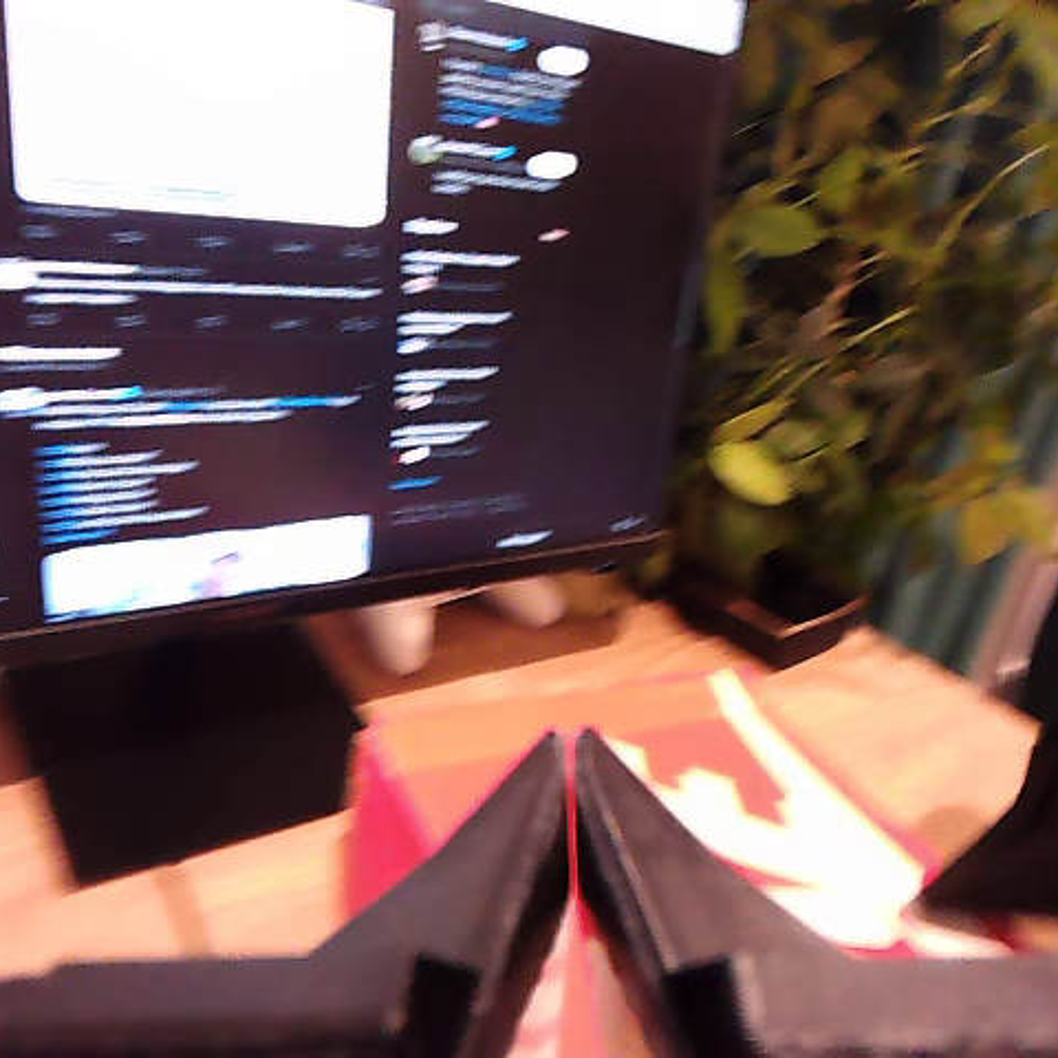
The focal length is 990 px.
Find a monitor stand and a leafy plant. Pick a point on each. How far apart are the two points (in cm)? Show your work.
Monitor stand: at (179, 748), depth ≈ 55.8 cm
Leafy plant: at (884, 314), depth ≈ 71.5 cm
Difference across the image ≈ 52.7 cm
Depth difference = 71.5 − 55.8 = 15.7 cm
Total distance = √(difference across the image² + depth difference²) = √(52.7² + 15.7²) = 55.0 cm
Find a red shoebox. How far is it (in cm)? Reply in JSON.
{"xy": [732, 776], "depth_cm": 46.3}
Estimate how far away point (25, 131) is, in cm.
36.6
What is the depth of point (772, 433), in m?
0.68
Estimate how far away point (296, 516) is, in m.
0.49
